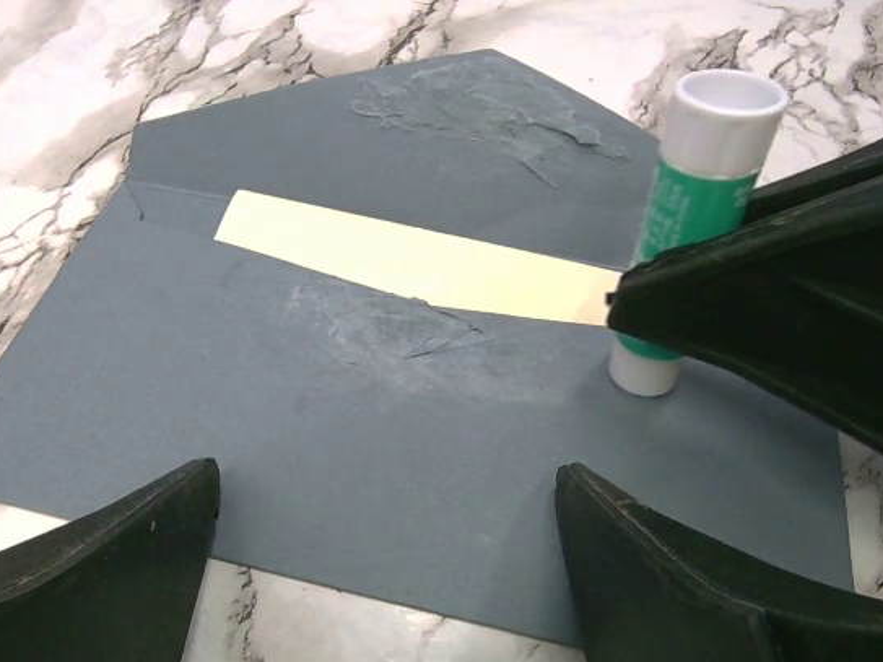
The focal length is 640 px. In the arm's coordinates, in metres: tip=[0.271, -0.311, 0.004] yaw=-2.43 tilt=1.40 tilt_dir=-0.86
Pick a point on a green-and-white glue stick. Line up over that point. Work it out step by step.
Green-and-white glue stick: at (726, 113)
Spot straight below the gripper: (384, 486)
Gap right in the picture ~ 0.062 m
Gap up in the picture ~ 0.039 m
Picture right, in the arm's axes = (cos(yaw), sin(yaw)) = (cos(-2.43), sin(-2.43)) = (-0.757, -0.653)
Picture up, in the arm's axes = (-sin(yaw), cos(yaw)) = (0.653, -0.757)
Move = gap right * picture right + gap up * picture up = 0.062 * (-0.757, -0.653) + 0.039 * (0.653, -0.757) = (-0.021, -0.070) m
New position = tip + move = (0.271, -0.311) + (-0.021, -0.070) = (0.250, -0.381) m
Length of the move = sqrt((-0.021)**2 + (-0.070)**2) = 0.073 m
Lined up to begin with (within 0.02 m)? 0.073 >= 0.02, so no
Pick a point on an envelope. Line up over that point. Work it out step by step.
Envelope: at (391, 431)
Spot straight below the gripper: (384, 486)
Gap right in the picture ~ 0.001 m
Gap up in the picture ~ 0.015 m
Picture right, in the arm's axes = (cos(yaw), sin(yaw)) = (cos(-2.43), sin(-2.43)) = (-0.757, -0.653)
Picture up, in the arm's axes = (-sin(yaw), cos(yaw)) = (0.653, -0.757)
Move = gap right * picture right + gap up * picture up = 0.001 * (-0.757, -0.653) + 0.015 * (0.653, -0.757) = (0.009, -0.012) m
New position = tip + move = (0.271, -0.311) + (0.009, -0.012) = (0.280, -0.323) m
Length of the move = sqrt(0.009**2 + (-0.012)**2) = 0.015 m
Lined up to begin with (within 0.02 m)? 0.015 < 0.02, so yes
